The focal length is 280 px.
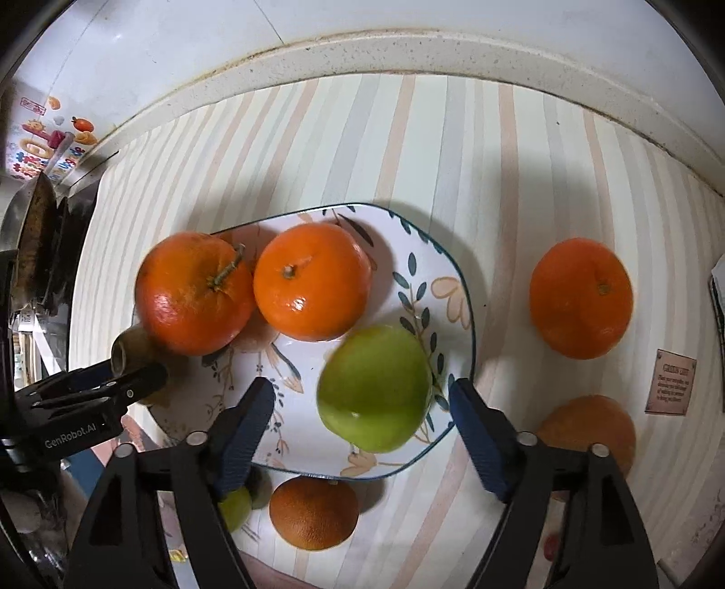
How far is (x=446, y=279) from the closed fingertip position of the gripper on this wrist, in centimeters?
6.7

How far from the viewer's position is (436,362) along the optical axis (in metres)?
0.143

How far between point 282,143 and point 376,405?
0.217 meters

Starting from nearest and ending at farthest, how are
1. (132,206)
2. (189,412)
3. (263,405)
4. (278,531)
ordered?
1. (263,405)
2. (278,531)
3. (189,412)
4. (132,206)

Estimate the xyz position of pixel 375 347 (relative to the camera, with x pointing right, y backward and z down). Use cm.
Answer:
(0.7, -12.6, 1.8)

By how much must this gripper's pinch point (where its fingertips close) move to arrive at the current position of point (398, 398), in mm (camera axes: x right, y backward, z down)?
(15, 13, 3)

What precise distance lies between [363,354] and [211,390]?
0.139 m

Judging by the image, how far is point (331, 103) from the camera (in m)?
0.198

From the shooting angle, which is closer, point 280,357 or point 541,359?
point 541,359

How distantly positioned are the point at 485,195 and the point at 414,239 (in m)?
0.068

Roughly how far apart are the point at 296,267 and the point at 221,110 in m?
0.274

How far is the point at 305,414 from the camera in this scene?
6.54 inches

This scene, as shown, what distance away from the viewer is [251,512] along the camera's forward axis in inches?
7.04

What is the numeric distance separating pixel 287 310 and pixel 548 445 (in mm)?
150

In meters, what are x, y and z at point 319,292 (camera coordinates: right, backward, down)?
(-0.018, -0.123, -0.007)

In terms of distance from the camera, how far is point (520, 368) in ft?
0.477

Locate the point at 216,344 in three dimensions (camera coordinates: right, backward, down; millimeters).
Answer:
(-80, -140, 20)

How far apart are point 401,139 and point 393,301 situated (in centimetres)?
12.2

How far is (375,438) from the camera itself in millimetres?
118

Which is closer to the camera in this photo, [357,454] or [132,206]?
[357,454]

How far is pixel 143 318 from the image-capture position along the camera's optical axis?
0.125m

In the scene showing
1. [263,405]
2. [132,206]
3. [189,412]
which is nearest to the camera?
[263,405]

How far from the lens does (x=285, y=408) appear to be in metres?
0.171

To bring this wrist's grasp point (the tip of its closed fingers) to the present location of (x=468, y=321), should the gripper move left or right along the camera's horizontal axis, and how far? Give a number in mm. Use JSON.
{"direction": "right", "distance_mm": 51}

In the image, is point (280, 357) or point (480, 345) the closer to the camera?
point (480, 345)

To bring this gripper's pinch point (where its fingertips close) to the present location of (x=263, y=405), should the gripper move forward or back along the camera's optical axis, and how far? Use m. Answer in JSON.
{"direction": "back", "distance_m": 0.031}

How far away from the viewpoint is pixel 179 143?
25.1cm
